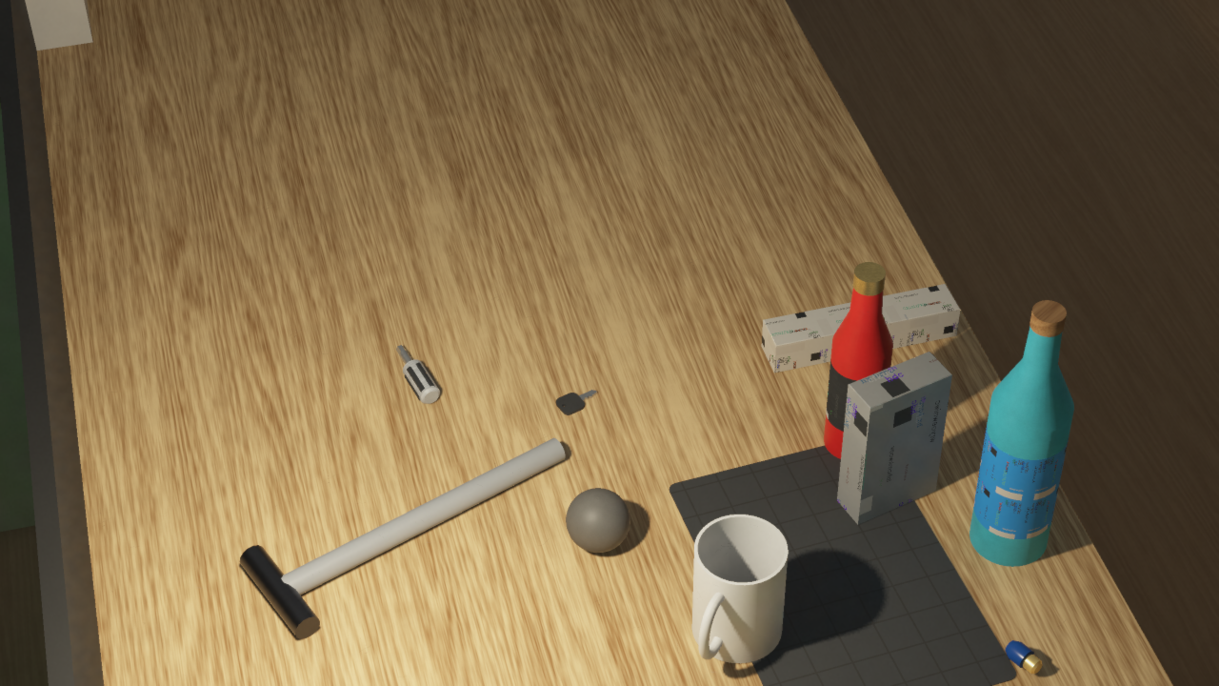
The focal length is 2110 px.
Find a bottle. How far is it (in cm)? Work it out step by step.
Position in the image: (856, 348)
Opposite edges: (830, 358), (890, 363)
Size in pixels = √((890 - 830)² + (363 - 358)²) = 60 px
True size ≈ 5.8 cm
Depth = focal length · true size / size in pixels = 2110 · 5.8 / 60 = 204.0 cm
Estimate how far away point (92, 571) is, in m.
2.060
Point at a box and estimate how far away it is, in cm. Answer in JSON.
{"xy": [819, 327], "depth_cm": 224.6}
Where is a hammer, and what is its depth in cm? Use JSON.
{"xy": [384, 537], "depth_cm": 205.7}
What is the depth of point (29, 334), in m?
1.980
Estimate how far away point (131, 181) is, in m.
2.500
